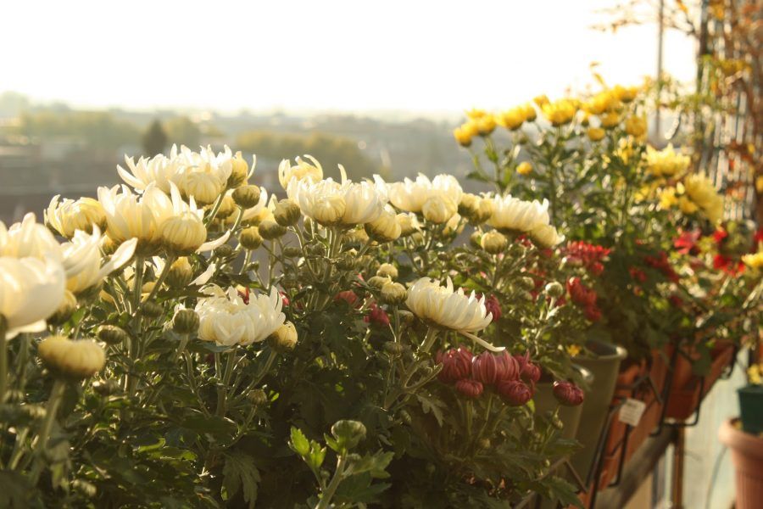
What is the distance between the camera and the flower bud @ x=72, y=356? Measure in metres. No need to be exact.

0.66 m.

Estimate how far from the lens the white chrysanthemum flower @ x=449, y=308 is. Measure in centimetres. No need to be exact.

87 cm.

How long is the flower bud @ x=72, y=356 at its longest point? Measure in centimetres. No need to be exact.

3 cm.

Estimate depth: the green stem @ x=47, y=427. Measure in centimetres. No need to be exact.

65 cm.

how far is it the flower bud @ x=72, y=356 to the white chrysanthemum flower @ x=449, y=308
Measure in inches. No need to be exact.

12 in.

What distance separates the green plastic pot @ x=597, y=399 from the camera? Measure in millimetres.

1311 mm.

